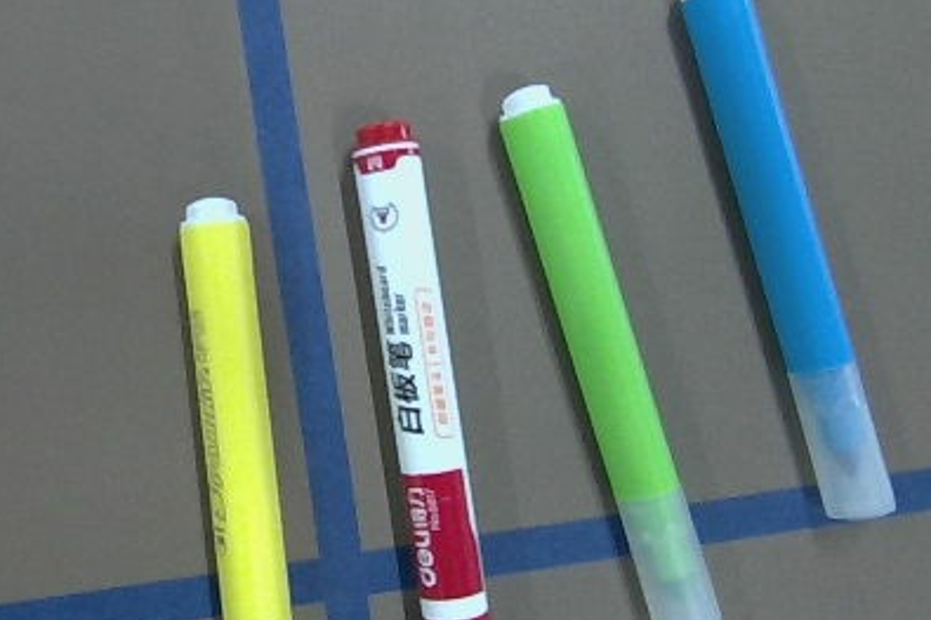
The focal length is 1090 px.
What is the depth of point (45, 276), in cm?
25.7
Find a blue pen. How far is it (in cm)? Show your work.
Position in the image: (715, 3)
Edges: (756, 251), (819, 233)
Span in the image = sqrt((819 - 756)^2 + (251 - 233)^2) = 66 px
Actual span ≈ 1.4 cm
Depth = focal length * actual span / span in the image = 1090 * 1.4 / 66 = 23.1 cm
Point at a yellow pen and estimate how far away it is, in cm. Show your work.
Position in the image: (210, 234)
Edges: (211, 503), (276, 496)
Span in the image = sqrt((276 - 211)^2 + (503 - 496)^2) = 65 px
Actual span ≈ 1.5 cm
Depth = focal length * actual span / span in the image = 1090 * 1.5 / 65 = 25.2 cm
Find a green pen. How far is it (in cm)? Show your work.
Position in the image: (536, 126)
Edges: (578, 378), (639, 359)
Span in the image = sqrt((639 - 578)^2 + (378 - 359)^2) = 64 px
Actual span ≈ 1.4 cm
Depth = focal length * actual span / span in the image = 1090 * 1.4 / 64 = 23.8 cm
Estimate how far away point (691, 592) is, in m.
0.248
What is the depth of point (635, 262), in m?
0.264
